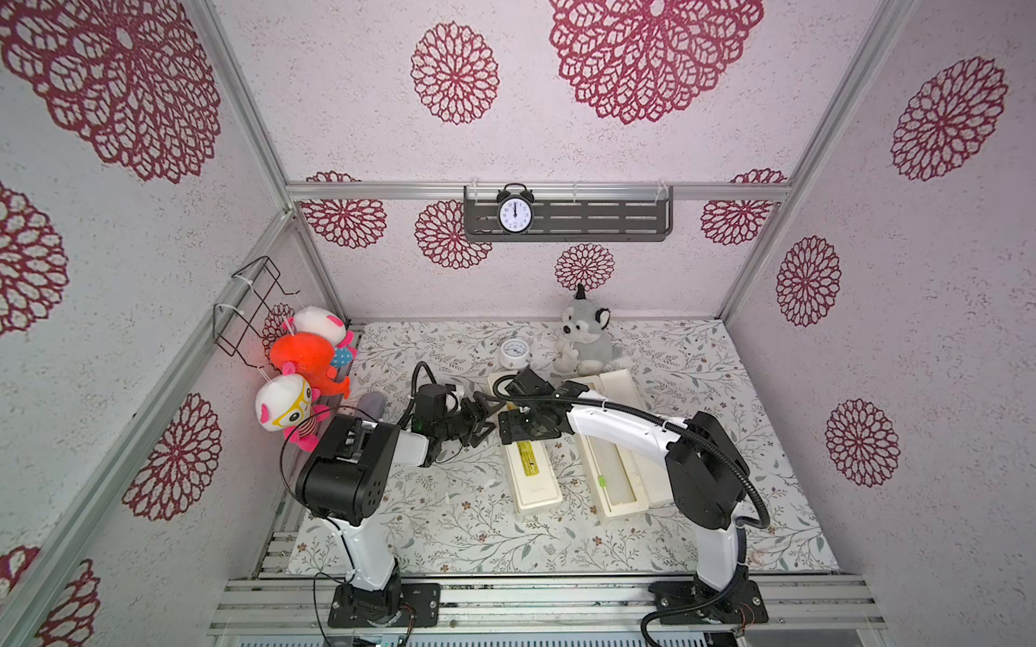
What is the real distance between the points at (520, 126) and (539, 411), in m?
0.61
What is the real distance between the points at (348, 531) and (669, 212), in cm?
90.5
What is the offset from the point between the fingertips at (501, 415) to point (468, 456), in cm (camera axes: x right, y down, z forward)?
-8.0, 9.8, 0.1
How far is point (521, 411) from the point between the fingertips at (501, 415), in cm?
13.6
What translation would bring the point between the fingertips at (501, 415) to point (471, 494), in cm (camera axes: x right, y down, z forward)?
-6.5, 16.7, -5.9
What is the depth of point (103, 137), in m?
0.54
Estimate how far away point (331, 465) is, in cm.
51.6
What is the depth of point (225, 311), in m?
0.74
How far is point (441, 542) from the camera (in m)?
0.83
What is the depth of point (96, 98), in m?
0.54
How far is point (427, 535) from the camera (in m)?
0.84
